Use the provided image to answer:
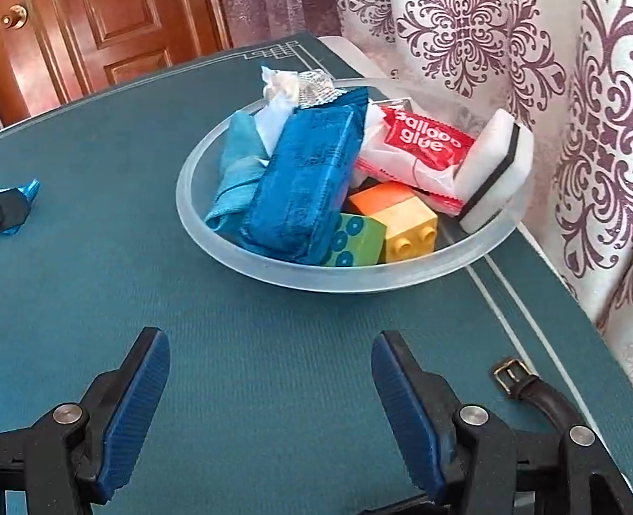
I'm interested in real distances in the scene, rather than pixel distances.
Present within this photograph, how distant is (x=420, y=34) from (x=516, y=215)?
22.6 centimetres

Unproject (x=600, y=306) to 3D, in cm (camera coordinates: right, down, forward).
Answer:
(15.5, 2.9, 17.5)

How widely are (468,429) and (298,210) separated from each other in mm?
122

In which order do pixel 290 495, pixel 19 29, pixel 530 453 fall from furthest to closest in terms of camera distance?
pixel 19 29, pixel 290 495, pixel 530 453

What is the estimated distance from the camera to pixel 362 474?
0.465 feet

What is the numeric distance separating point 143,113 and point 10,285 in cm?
27.3

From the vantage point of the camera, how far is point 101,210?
0.959 ft

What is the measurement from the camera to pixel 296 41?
0.540 m

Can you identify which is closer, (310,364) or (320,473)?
(320,473)

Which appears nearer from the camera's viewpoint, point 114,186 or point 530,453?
point 530,453

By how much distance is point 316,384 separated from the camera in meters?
0.173

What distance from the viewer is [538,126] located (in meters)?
0.234

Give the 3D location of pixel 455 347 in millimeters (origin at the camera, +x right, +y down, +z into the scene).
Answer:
(66, 43, 177)

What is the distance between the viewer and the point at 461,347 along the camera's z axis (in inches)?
6.95

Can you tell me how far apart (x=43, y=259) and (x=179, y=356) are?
16.2 cm

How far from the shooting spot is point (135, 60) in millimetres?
926

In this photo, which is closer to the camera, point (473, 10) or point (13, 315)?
point (13, 315)

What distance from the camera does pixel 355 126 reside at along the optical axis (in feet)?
0.628

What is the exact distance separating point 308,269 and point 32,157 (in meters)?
0.437

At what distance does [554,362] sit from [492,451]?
123mm

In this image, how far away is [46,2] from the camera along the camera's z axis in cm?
73.0

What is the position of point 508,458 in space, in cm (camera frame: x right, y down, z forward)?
(3.9, 4.0, 6.6)

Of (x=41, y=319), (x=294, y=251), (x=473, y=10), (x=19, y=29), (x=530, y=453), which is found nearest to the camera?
(x=530, y=453)
